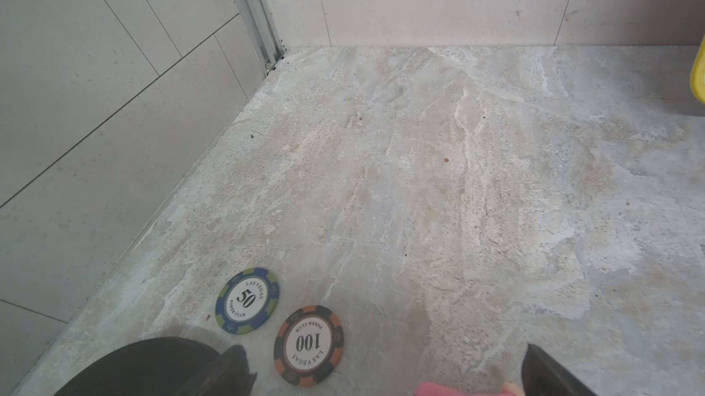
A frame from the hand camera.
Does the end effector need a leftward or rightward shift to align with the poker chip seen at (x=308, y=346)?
left
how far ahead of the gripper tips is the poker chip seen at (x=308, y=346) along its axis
4.3cm
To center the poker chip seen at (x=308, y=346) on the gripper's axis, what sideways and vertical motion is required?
4.3cm to the left / 5.4cm down
